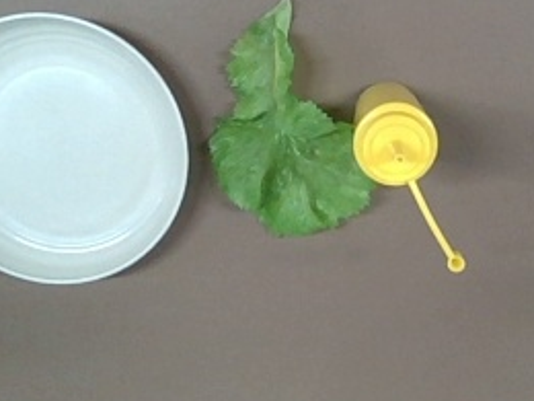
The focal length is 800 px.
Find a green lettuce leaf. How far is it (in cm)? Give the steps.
Position in the image: (284, 159)
Opposite edges: (232, 47), (323, 229)
Size in pixels = √((323 - 232)² + (229 - 47)²) = 203 px
Actual size ≈ 14.7 cm
Depth = focal length × actual size / size in pixels = 800 × 14.7 / 203 = 57.9 cm
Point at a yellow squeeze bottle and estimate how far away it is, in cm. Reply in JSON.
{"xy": [393, 128], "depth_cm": 44.1}
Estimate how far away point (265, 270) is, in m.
0.611
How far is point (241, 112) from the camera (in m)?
0.576
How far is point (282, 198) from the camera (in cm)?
58.0
